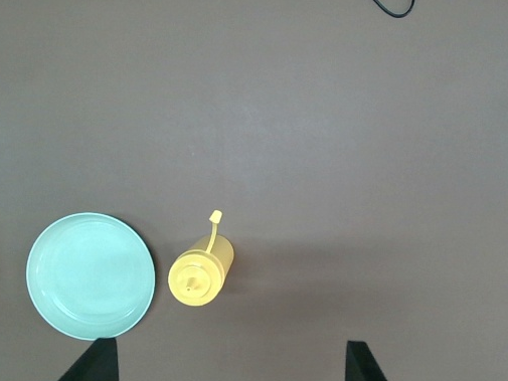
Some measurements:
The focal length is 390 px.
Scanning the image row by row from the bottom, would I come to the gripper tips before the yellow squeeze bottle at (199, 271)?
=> Yes.
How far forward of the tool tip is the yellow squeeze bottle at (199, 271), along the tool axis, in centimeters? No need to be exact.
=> 27 cm forward.
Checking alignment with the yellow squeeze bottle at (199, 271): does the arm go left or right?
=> For the yellow squeeze bottle at (199, 271), it's left.
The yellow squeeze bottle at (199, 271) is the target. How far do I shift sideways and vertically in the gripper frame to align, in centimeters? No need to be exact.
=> You'd move 6 cm left and 4 cm down.
